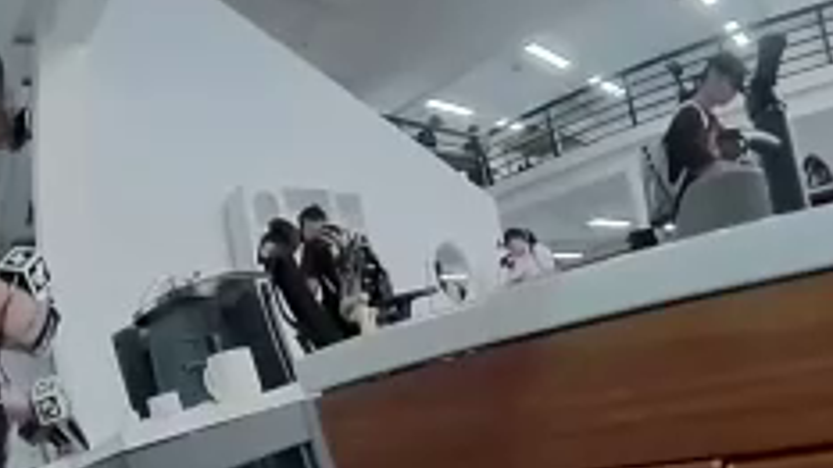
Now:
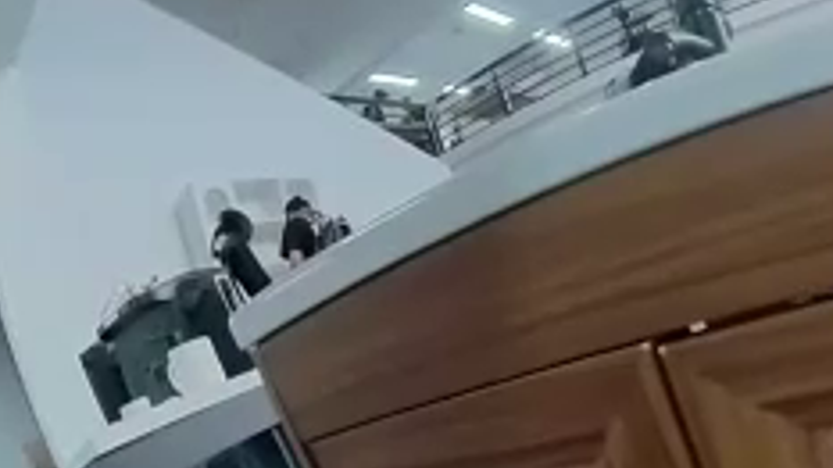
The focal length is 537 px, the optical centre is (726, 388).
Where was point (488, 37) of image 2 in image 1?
[545, 78]
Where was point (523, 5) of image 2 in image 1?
[582, 51]
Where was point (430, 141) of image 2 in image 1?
[479, 172]
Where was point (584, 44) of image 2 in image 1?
[636, 95]
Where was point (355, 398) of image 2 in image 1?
[418, 463]
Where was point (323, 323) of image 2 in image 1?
[392, 389]
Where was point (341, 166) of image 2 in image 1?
[391, 186]
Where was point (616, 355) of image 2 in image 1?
[685, 467]
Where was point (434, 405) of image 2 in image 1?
out of view
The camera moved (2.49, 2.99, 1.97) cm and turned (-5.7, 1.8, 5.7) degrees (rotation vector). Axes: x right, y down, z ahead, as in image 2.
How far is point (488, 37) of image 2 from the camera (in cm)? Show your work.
Match in image 1: (545, 78)
Lens distortion: too large to triangulate
Estimated depth ≈ 548.6 cm
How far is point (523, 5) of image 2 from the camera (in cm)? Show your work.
Match in image 1: (582, 51)
Lens distortion: too large to triangulate
Estimated depth ≈ 529.0 cm
